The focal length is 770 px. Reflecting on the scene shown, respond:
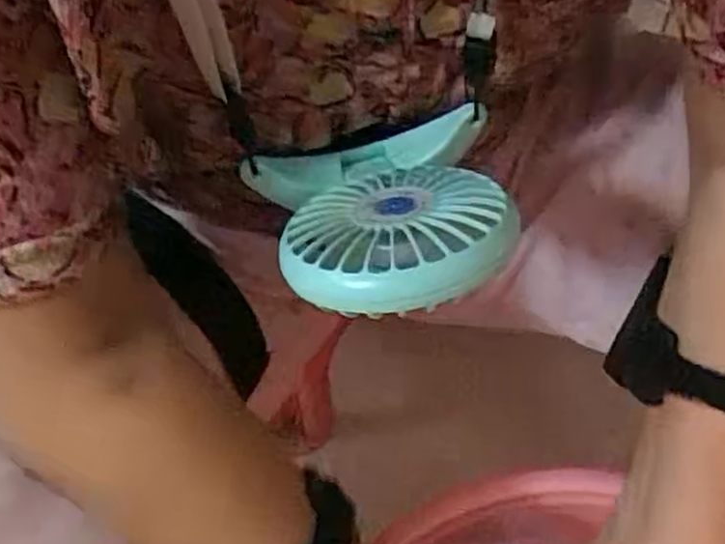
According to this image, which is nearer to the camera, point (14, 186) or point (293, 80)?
point (14, 186)

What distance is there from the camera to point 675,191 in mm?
371

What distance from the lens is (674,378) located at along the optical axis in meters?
0.320

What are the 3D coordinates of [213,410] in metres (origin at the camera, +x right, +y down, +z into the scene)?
(-0.056, 0.052, 0.292)

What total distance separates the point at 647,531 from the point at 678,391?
60 mm

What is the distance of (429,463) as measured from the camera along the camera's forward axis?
0.732 metres

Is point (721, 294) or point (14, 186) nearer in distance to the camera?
point (14, 186)

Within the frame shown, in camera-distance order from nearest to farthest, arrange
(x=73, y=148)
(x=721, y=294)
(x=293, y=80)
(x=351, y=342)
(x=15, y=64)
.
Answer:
(x=15, y=64)
(x=73, y=148)
(x=293, y=80)
(x=721, y=294)
(x=351, y=342)

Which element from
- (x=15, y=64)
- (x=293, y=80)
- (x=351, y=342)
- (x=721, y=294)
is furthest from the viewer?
(x=351, y=342)

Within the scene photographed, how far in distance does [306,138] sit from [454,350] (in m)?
0.500

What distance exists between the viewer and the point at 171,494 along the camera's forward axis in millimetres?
275

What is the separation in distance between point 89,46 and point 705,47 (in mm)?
206

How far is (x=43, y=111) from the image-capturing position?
22.3 cm

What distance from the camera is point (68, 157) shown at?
23.4cm

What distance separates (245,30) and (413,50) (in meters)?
0.064

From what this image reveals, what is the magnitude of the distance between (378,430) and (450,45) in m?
0.506

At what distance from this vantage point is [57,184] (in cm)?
23.3

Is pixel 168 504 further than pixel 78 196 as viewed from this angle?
Yes

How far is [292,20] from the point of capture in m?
0.255

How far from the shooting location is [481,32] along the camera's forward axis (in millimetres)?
262

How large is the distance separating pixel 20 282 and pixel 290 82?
11.1 cm

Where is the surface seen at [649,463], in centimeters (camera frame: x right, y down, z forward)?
(12.4, 8.3, 32.5)

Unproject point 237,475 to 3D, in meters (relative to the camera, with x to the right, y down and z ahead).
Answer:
(-0.046, 0.076, 0.289)
